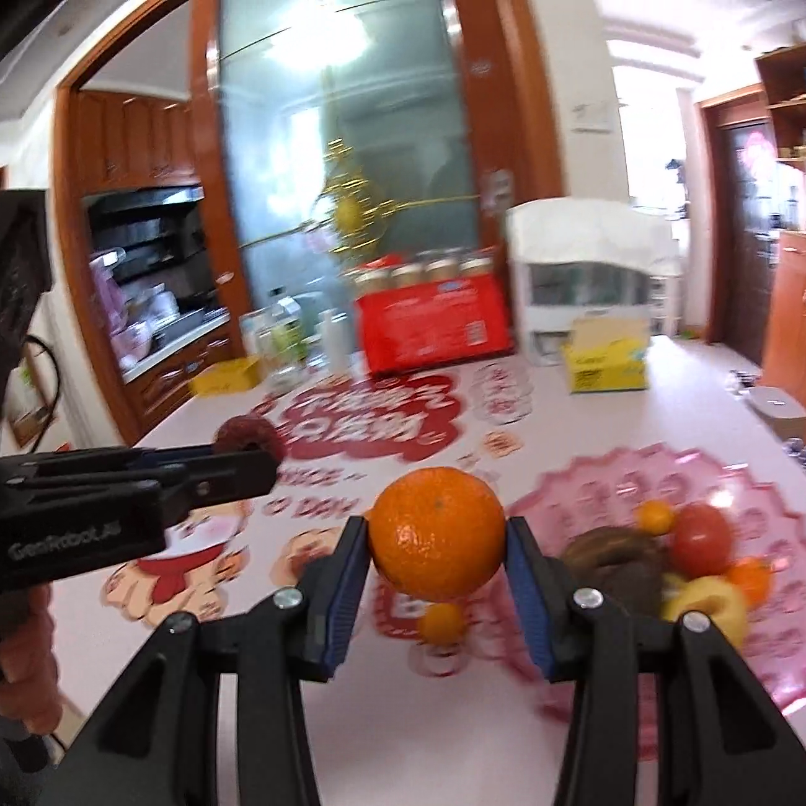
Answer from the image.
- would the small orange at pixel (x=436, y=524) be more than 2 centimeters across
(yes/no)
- yes
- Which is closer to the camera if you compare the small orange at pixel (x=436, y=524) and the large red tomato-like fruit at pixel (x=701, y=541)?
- the small orange
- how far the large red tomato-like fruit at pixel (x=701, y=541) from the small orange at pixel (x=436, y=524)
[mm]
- around 238 millimeters
